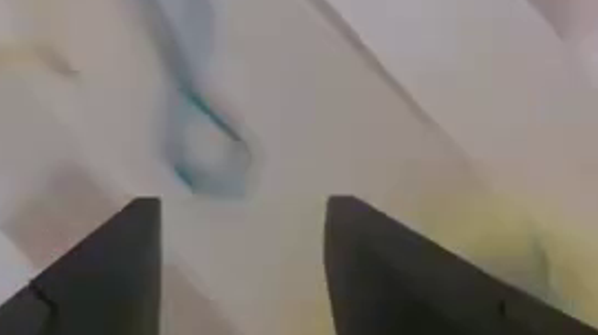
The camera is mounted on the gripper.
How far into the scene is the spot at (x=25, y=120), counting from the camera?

230 millimetres

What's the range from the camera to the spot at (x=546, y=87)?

228 millimetres

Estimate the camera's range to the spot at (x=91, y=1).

221 millimetres

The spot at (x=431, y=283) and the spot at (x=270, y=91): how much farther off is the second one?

147 millimetres

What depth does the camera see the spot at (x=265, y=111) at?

229 millimetres

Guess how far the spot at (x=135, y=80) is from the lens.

227 millimetres

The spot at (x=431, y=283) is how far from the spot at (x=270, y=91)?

153 millimetres

